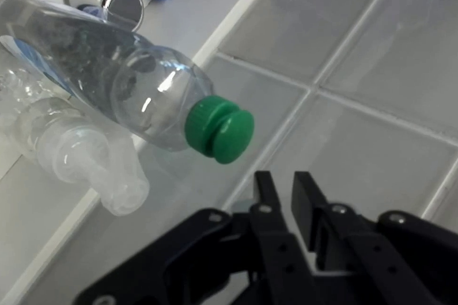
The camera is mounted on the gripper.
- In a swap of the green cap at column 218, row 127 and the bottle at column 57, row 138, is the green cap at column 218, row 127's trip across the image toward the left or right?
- left
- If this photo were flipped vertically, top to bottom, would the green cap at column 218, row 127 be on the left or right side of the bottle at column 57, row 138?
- right
